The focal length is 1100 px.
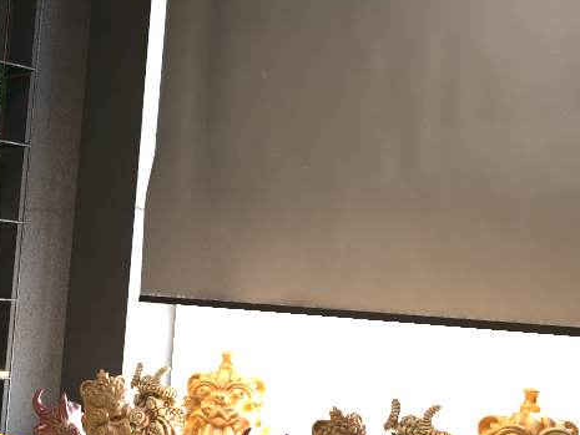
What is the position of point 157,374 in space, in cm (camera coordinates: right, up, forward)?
(-43, -51, 359)

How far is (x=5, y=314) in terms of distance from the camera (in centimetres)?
483

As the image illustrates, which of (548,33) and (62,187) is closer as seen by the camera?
(548,33)

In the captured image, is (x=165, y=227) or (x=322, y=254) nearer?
(x=322, y=254)

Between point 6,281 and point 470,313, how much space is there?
2.24 meters

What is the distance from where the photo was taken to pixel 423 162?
375cm

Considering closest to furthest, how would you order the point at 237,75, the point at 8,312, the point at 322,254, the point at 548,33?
the point at 548,33 < the point at 322,254 < the point at 237,75 < the point at 8,312

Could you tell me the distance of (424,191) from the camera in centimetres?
373

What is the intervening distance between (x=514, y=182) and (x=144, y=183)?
1875mm

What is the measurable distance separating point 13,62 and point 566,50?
2.42m

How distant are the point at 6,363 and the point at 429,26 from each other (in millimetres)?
2366

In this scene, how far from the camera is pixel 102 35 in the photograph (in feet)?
16.6

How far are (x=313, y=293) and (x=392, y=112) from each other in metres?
0.72

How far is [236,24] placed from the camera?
4420 mm

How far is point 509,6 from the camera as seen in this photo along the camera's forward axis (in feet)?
11.8

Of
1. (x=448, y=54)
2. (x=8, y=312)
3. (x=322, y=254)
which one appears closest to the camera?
(x=448, y=54)

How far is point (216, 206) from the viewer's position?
4.40 m

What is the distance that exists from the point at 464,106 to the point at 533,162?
337mm

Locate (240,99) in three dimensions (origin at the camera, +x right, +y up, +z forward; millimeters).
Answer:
(-198, 468, 4358)

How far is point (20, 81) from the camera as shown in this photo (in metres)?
4.94

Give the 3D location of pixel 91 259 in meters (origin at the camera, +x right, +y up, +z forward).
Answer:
(-0.89, -0.19, 4.94)

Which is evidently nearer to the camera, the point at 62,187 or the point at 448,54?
the point at 448,54

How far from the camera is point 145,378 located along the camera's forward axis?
11.9 feet
